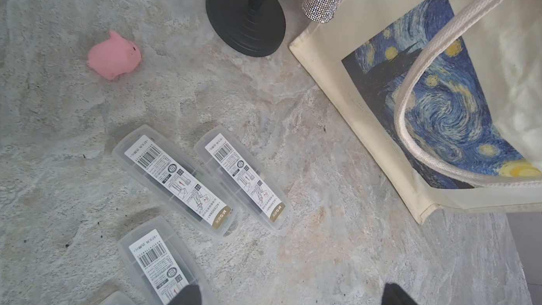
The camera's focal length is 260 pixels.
Does a 3 centimetres opening suffice to grasp the pink pig toy located at (115, 55) across its width?
=> no
Let me know the depth of the pink pig toy located at (115, 55). I need it in cm.
=> roughly 24.7 centimetres
From this vantage point, how far off is the microphone stand located at (246, 15)? I need it in cm.
=> roughly 34.6 centimetres
Distance of the microphone stand located at (246, 15) relative to the pink pig toy located at (115, 55)? I need it in cm.
=> roughly 16.6 centimetres
